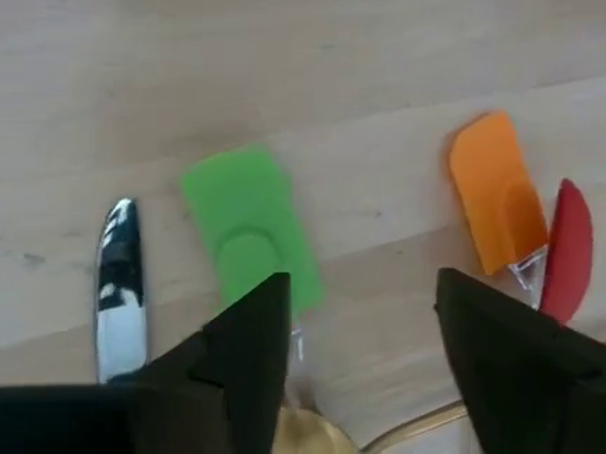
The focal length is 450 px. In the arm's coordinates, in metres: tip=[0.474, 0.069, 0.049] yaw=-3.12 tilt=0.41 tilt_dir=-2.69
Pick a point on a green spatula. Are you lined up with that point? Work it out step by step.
Green spatula: at (247, 225)
Where the gripper would land: (298, 241)
Offset right in the picture ≈ -0.016 m
Offset up in the picture ≈ 0.006 m
Picture right, in the arm's axes = (cos(yaw), sin(yaw)) = (cos(-3.12), sin(-3.12)) = (-1.000, -0.022)
Picture up, in the arm's axes = (-sin(yaw), cos(yaw)) = (0.022, -1.000)
Move = offset right · picture right + offset up · picture up = -0.016 · (-1.000, -0.022) + 0.006 · (0.022, -1.000) = (0.016, -0.006) m
New position = tip + move = (0.474, 0.069) + (0.016, -0.006) = (0.490, 0.063) m
Length of the move = √(0.016² + (-0.006)²) = 0.017 m
Lined up (within 0.02 m)? 0.017 < 0.02, so yes
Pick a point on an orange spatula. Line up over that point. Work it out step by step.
Orange spatula: at (496, 210)
Where the gripper would land: (298, 241)
Offset right in the picture ≈ 0.080 m
Offset up in the picture ≈ 0.005 m
Picture right, in the arm's axes = (cos(yaw), sin(yaw)) = (cos(-3.12), sin(-3.12)) = (-1.000, -0.022)
Picture up, in the arm's axes = (-sin(yaw), cos(yaw)) = (0.022, -1.000)
Move = offset right · picture right + offset up · picture up = 0.080 · (-1.000, -0.022) + 0.005 · (0.022, -1.000) = (-0.080, -0.007) m
New position = tip + move = (0.474, 0.069) + (-0.080, -0.007) = (0.394, 0.062) m
Length of the move = √((-0.080)² + (-0.007)²) = 0.080 m
Already lined up (within 0.02 m)? 0.080 ≥ 0.02, so no
